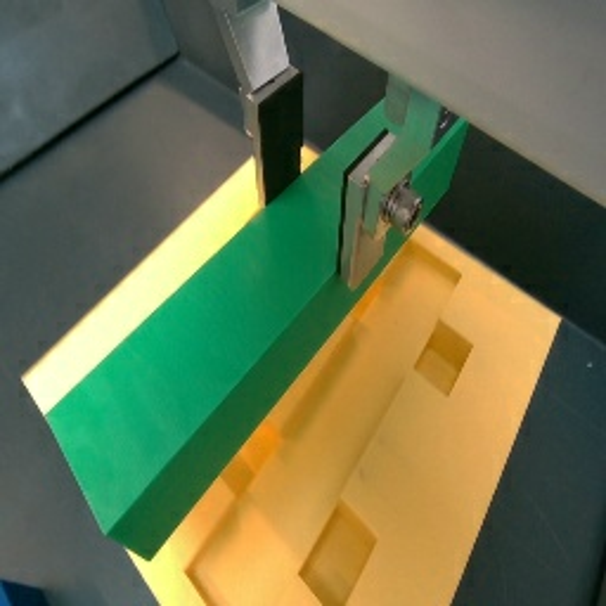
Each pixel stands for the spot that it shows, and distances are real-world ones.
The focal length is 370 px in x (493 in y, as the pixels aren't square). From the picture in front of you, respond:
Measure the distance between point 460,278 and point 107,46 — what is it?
43.2cm

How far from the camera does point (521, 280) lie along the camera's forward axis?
0.295m

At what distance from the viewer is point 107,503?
0.317ft

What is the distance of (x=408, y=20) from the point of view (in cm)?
6.0

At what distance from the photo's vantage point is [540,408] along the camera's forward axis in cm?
25.5

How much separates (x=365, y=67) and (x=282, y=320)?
0.756 ft

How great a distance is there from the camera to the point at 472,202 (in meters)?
0.291

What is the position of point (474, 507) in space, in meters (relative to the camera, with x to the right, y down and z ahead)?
(0.086, 0.074, 0.176)

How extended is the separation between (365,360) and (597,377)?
18.0 centimetres

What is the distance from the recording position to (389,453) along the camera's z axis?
18.9 centimetres

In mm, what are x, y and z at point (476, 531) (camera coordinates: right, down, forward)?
(85, 80, 171)

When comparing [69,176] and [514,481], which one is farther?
[69,176]

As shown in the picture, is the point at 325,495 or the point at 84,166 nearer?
the point at 325,495

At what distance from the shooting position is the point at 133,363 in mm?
114

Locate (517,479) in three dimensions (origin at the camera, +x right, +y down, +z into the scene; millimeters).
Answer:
(141, 85, 234)

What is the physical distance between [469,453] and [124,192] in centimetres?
34.0

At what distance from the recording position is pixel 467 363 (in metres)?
0.211

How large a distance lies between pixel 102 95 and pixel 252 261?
39.0 cm

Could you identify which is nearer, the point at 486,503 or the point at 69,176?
the point at 486,503

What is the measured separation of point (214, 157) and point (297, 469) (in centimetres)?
27.1

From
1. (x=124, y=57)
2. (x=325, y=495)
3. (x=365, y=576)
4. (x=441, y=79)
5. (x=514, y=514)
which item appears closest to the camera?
(x=441, y=79)

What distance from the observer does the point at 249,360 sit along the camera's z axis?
118mm

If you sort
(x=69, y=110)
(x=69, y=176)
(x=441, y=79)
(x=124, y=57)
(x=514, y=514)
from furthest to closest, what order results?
(x=124, y=57), (x=69, y=110), (x=69, y=176), (x=514, y=514), (x=441, y=79)
